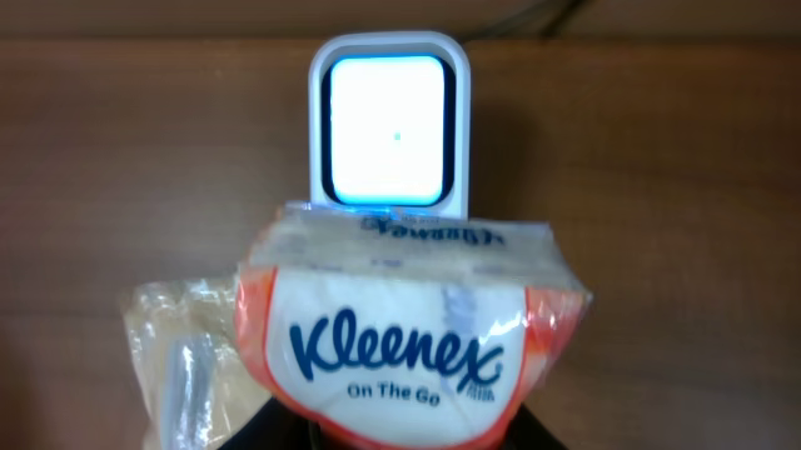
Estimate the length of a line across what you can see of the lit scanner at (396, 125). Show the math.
True span ≈ 8.9 cm
Edges: (309, 125), (469, 125)
Span in pixels = 469 − 309 = 160 px
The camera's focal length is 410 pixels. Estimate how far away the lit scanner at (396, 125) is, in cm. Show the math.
Depth = focal length × true span ÷ span in pixels = 410 × 8.9 ÷ 160 = 22.8 cm
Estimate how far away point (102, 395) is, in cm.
28.7
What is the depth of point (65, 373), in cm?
29.3
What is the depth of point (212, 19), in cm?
33.3
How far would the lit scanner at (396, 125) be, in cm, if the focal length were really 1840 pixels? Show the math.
Depth = focal length × true span ÷ span in pixels = 1840 × 8.9 ÷ 160 = 102.3 cm
